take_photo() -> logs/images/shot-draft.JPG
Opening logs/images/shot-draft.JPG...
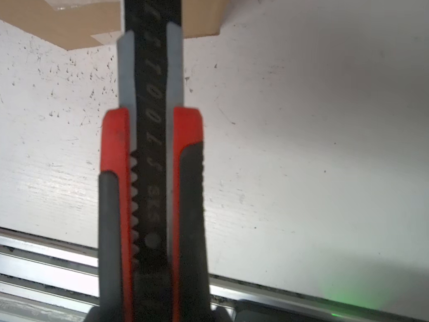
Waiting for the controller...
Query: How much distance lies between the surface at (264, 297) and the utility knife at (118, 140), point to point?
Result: approximately 251 millimetres
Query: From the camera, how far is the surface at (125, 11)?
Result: approximately 68 millimetres
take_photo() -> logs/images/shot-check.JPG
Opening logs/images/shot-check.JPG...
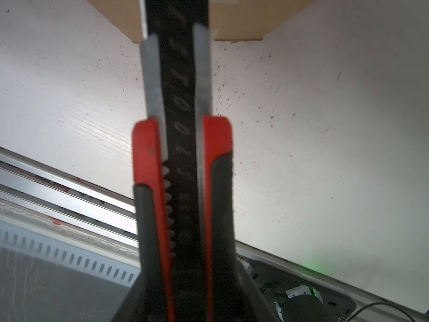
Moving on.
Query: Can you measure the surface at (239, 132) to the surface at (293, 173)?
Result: approximately 89 millimetres
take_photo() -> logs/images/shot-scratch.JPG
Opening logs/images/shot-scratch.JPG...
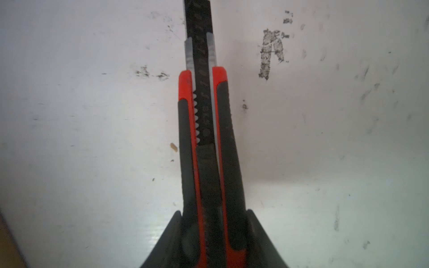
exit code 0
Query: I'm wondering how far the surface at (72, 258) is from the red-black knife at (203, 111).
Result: approximately 189 millimetres
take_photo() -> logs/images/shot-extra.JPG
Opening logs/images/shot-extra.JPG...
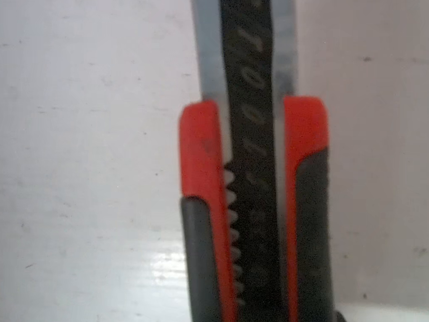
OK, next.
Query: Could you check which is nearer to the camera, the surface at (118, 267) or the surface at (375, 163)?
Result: the surface at (375, 163)
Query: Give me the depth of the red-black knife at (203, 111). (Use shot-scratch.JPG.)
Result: approximately 87 millimetres
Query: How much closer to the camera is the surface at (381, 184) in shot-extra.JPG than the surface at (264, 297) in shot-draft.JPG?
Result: 191 millimetres
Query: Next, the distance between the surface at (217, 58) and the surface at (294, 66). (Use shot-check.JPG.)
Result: approximately 83 millimetres
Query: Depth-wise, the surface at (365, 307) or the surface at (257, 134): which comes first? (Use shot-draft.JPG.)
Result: the surface at (257, 134)
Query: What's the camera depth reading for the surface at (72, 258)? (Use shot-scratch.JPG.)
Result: approximately 144 millimetres
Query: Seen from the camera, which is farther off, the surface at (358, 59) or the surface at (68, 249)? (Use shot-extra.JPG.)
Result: the surface at (68, 249)
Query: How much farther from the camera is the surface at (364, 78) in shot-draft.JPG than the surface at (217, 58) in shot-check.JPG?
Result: 51 millimetres
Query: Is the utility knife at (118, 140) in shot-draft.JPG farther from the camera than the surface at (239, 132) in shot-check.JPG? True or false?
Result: false
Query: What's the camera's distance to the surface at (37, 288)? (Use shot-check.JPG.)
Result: approximately 256 millimetres
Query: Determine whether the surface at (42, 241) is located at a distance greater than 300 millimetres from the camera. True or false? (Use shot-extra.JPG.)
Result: false
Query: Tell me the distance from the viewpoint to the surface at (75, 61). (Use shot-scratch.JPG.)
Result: approximately 149 millimetres
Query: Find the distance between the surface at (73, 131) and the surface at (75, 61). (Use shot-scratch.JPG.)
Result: approximately 65 millimetres
